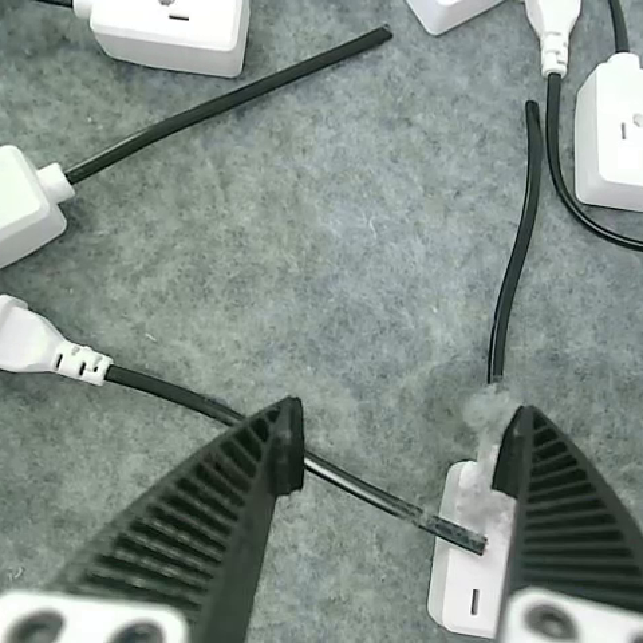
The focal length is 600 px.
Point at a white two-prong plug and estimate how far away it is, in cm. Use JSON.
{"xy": [15, 342], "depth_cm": 18.5}
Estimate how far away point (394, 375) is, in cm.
20.5
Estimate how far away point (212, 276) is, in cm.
20.6
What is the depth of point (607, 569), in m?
0.09
